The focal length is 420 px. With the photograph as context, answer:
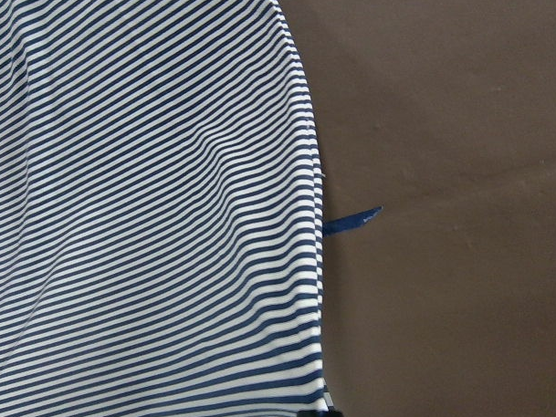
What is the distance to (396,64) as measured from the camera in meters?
0.268

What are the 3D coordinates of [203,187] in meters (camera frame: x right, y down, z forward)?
(-0.051, -0.014, 0.291)

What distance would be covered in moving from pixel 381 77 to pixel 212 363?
20.8 centimetres

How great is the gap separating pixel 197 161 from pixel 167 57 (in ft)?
0.254

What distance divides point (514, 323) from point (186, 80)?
0.282 meters

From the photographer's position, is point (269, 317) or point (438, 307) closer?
point (269, 317)

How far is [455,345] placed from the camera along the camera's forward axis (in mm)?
300

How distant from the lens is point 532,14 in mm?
242

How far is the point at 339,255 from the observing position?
0.307 meters

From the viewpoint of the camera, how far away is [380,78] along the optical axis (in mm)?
272

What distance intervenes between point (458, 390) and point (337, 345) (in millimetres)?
93

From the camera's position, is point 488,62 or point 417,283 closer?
point 488,62

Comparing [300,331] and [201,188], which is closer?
[300,331]

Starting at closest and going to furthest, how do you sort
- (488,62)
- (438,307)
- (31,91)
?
(488,62), (438,307), (31,91)

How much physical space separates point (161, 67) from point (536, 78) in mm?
244

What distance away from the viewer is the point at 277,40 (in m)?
0.274

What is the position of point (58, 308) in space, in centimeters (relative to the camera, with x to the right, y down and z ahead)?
(-16.1, 7.4, 31.3)

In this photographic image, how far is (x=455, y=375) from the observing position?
1.001 feet

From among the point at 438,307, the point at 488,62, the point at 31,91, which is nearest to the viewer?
the point at 488,62

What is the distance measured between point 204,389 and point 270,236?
0.099 meters

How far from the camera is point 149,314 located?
29.0 centimetres

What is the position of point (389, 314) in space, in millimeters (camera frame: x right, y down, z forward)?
(81, 77, 307)

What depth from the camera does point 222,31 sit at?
0.937ft
